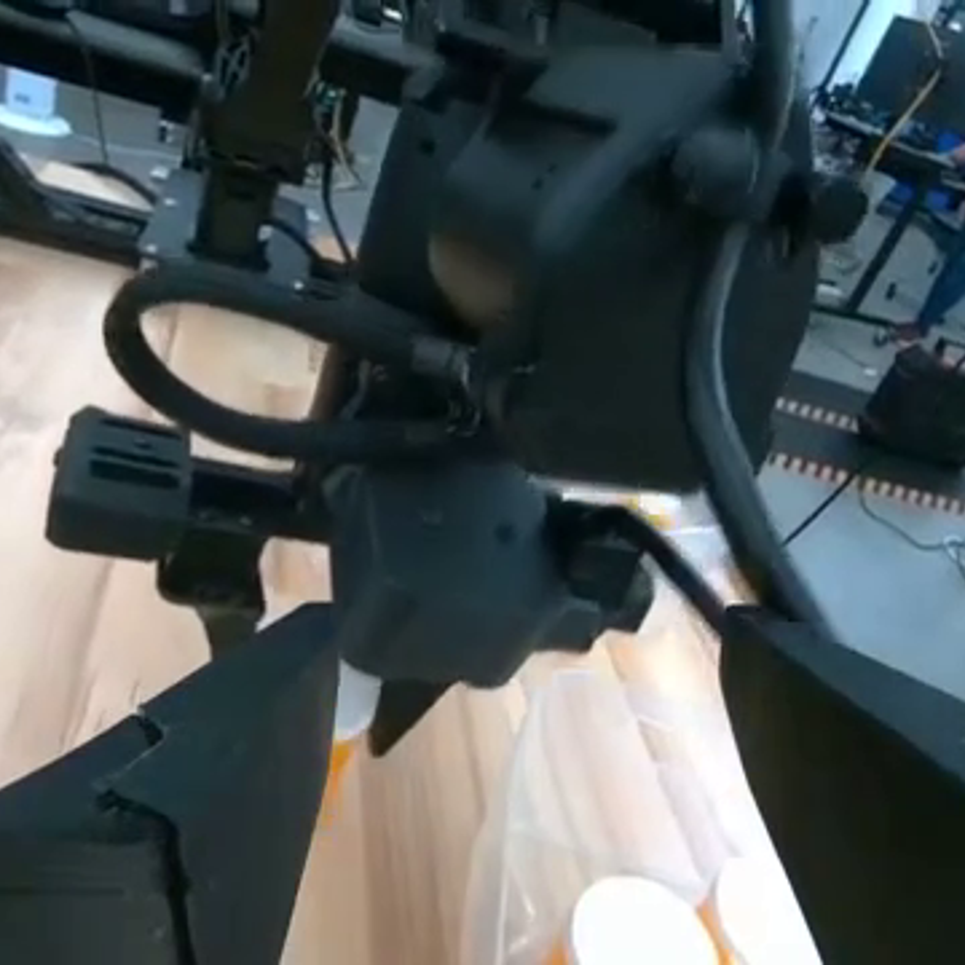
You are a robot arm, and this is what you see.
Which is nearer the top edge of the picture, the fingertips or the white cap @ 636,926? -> the fingertips
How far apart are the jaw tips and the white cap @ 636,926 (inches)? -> 8.0 inches
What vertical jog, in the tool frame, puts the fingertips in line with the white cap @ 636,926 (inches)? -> down by 6.5 inches
